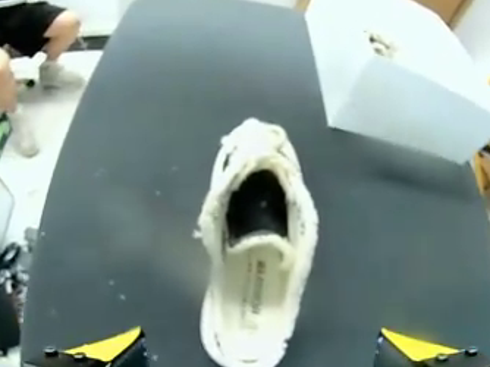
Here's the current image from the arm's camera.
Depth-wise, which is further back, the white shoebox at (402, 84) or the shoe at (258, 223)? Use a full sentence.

Between the white shoebox at (402, 84) and the shoe at (258, 223), the greater distance from the camera belongs to the white shoebox.

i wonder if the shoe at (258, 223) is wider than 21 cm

no

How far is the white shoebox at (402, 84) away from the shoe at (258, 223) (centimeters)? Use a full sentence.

Taking depth into account, the white shoebox at (402, 84) and the shoe at (258, 223) are 27.8 cm apart.

